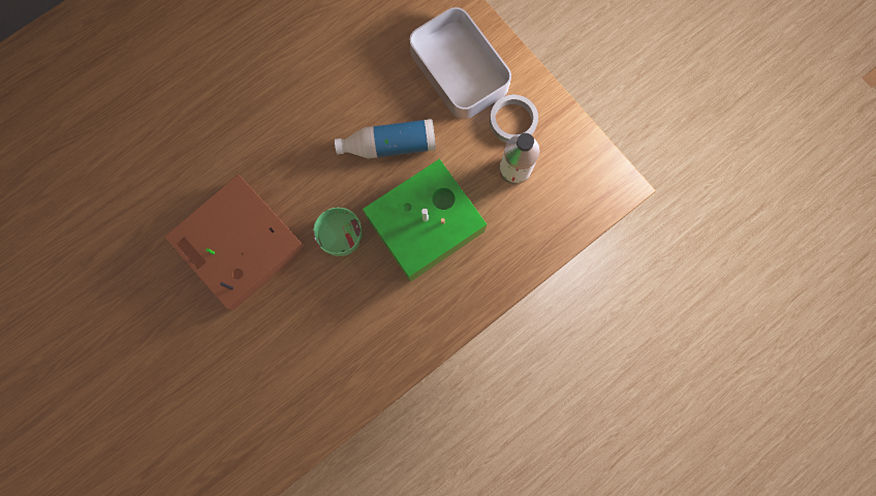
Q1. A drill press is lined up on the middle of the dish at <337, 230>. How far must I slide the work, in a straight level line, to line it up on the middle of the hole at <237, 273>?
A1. Approximately 20 cm.

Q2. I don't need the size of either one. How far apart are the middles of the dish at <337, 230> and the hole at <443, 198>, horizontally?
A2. Approximately 21 cm.

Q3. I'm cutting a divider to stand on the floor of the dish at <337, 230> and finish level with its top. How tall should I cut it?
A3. Approximately 3 cm.

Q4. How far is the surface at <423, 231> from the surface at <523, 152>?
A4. Approximately 23 cm.

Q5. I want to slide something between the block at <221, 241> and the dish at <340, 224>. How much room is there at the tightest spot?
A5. Approximately 3 cm.

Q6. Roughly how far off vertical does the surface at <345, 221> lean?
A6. Approximately 90°.

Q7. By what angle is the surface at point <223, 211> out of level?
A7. Approximately 0°.

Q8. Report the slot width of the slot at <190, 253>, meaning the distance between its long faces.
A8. Approximately 2 cm.

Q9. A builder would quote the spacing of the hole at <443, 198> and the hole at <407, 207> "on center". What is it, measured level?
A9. Approximately 7 cm.

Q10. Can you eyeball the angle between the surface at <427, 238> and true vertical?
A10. Approximately 90°.

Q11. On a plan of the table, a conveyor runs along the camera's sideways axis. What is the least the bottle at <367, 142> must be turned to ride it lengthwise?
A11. Approximately 7°.

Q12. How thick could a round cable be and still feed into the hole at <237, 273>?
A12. Approximately 2 cm.

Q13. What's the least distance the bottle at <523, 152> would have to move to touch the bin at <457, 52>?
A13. Approximately 11 cm.

